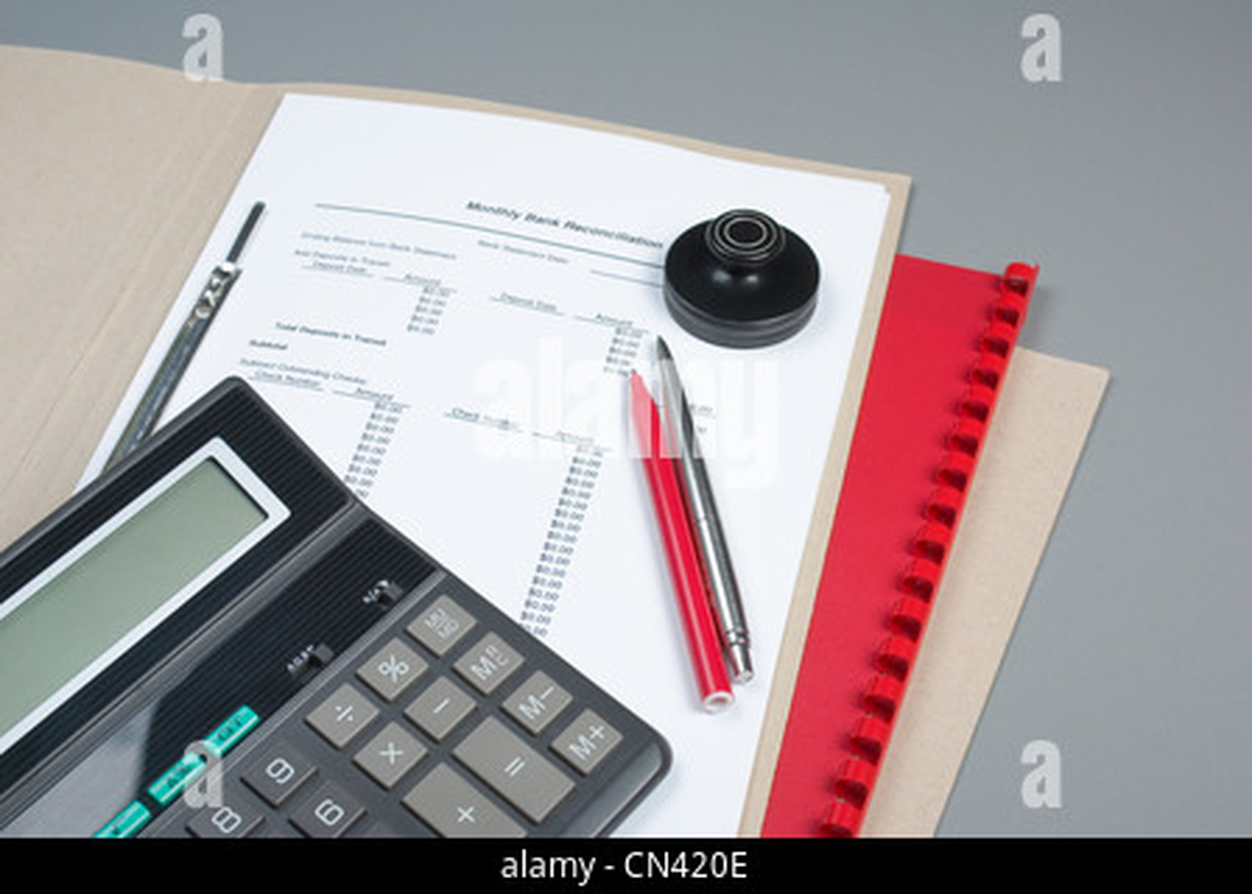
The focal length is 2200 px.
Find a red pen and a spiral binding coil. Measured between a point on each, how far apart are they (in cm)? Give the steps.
Red pen: at (680, 554), depth ≈ 67.9 cm
Spiral binding coil: at (929, 554), depth ≈ 69.3 cm
Offset in the image plane ≈ 7.9 cm
Depth offset = 69.3 - 67.9 = 1.4 cm
Distance = √(offset in the image plane² + depth offset²) = √(7.9² + 1.4²) = 8.0 cm
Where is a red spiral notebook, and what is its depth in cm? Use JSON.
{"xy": [890, 532], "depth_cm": 70.0}
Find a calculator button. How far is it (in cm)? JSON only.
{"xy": [512, 769], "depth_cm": 61.6}
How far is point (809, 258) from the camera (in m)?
0.752
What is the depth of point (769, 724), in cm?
65.8
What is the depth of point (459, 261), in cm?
76.5
